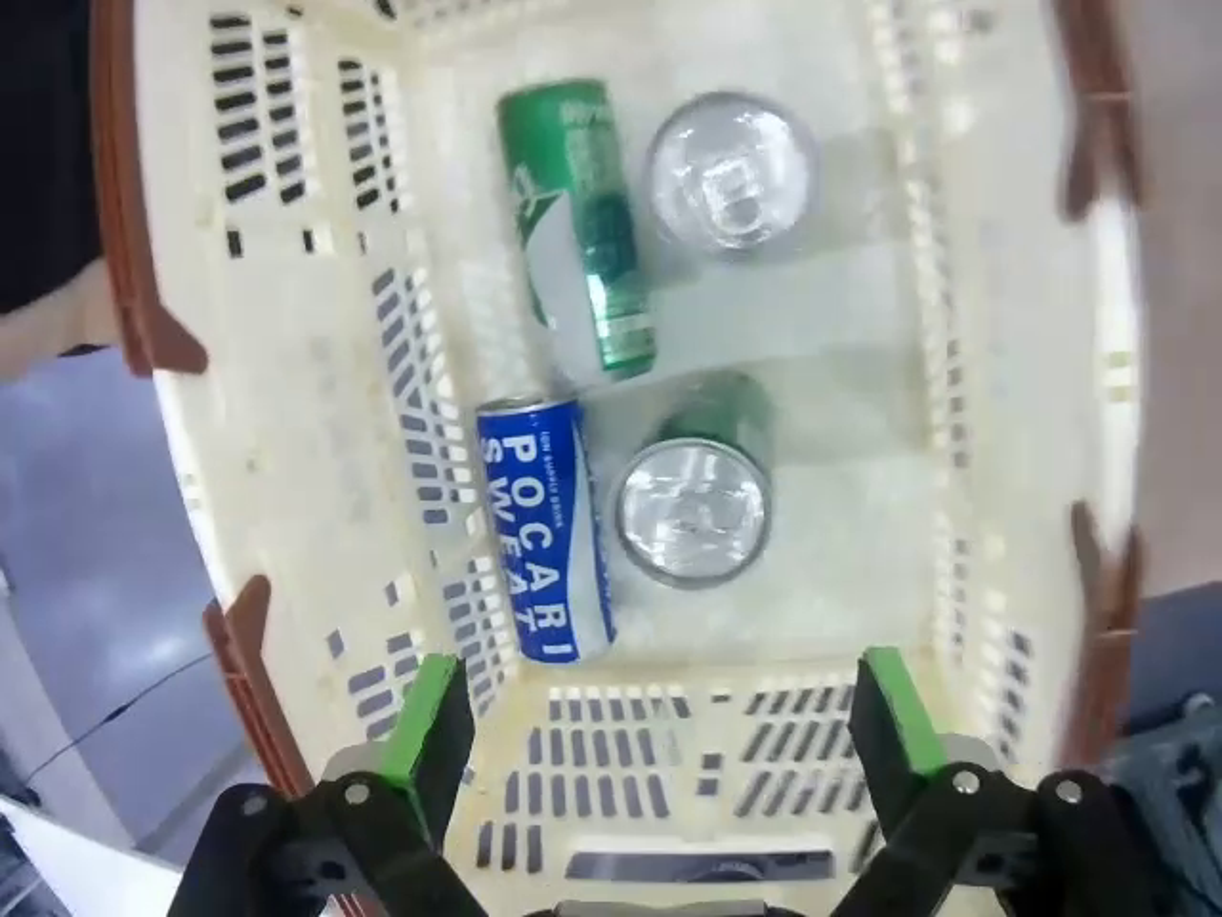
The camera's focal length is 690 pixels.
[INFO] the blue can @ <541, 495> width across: 5 centimetres.
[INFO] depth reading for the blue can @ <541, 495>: 32 centimetres.
